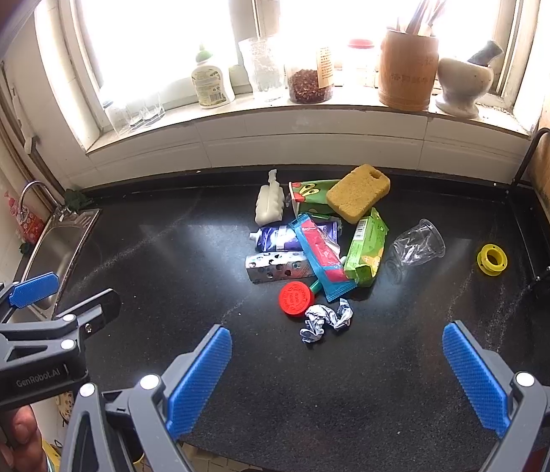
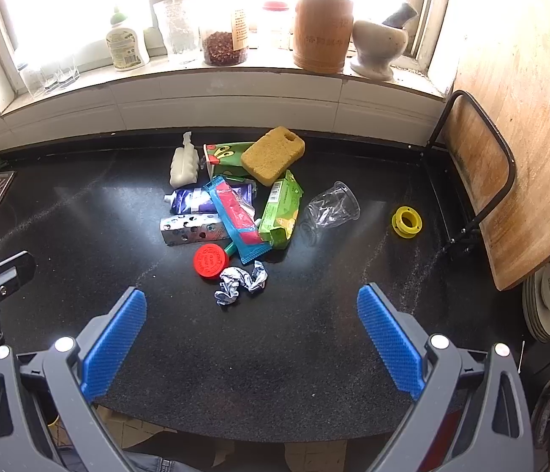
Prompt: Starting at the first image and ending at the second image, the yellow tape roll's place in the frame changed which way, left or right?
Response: left

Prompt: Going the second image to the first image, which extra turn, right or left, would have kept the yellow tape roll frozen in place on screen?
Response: right

